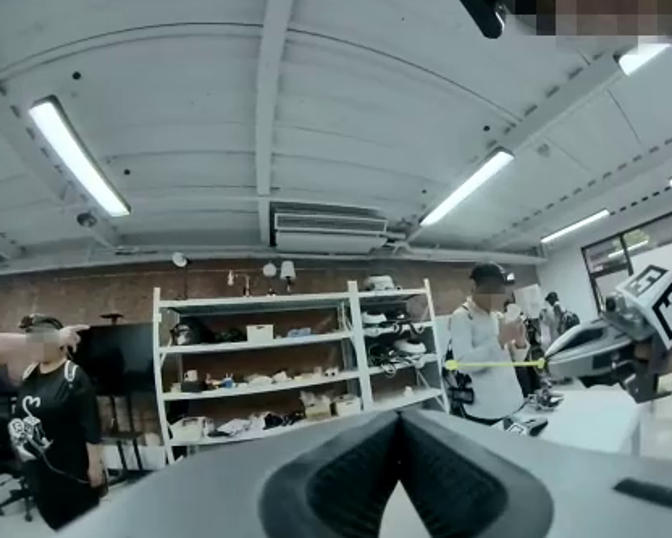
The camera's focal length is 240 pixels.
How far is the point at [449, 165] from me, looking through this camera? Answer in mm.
approximately 1996mm

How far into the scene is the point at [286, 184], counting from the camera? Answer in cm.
approximately 223.6cm

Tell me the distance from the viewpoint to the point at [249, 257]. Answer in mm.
approximately 2910mm

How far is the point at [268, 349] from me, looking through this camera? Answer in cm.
approximately 259.5cm

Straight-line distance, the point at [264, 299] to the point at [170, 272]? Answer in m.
approximately 1.349m

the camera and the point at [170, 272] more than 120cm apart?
yep

